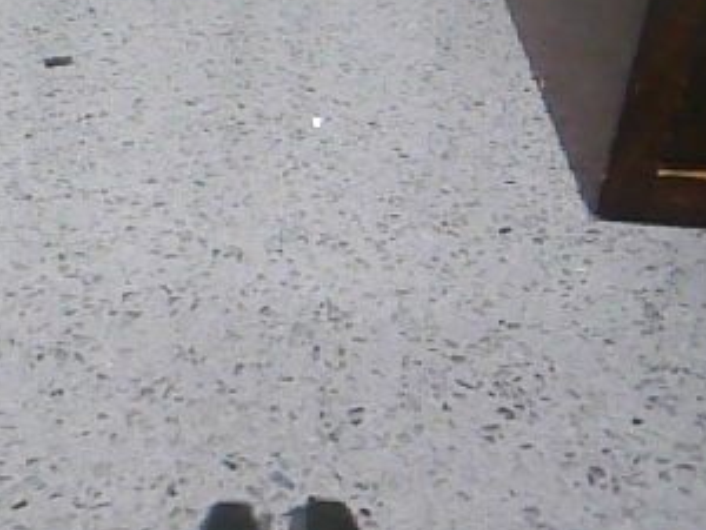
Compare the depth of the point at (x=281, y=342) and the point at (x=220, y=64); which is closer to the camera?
the point at (x=281, y=342)
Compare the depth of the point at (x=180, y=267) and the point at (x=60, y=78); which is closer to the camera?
the point at (x=180, y=267)
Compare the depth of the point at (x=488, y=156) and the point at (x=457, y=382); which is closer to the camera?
the point at (x=457, y=382)
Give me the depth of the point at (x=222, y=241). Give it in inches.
9.8 in
